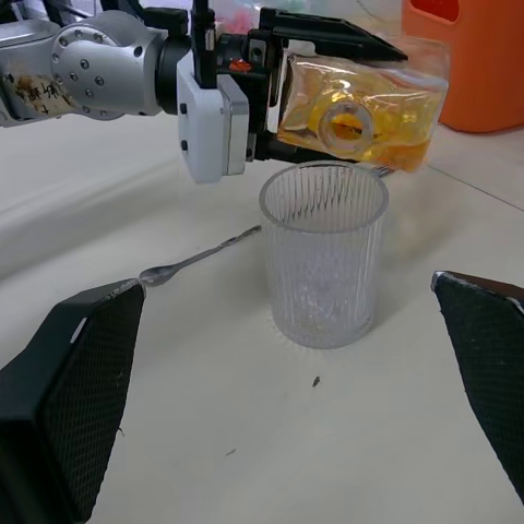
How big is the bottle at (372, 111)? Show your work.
Actual span ~ 8.5 cm
Edge pixels: (283, 94), (434, 124)
Span in pixels = sqrt((434 - 283)**2 + (124 - 94)**2) = 154 px
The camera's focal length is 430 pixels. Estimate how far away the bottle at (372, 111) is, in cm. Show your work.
Distance = focal length * actual span / span in pixels = 430 * 8.5 / 154 = 23.7 cm
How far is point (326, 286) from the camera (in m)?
0.232
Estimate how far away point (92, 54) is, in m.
0.242
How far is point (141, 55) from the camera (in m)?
0.239
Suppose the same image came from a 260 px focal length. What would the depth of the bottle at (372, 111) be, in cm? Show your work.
Distance = focal length * actual span / span in pixels = 260 * 8.5 / 154 = 14.4 cm
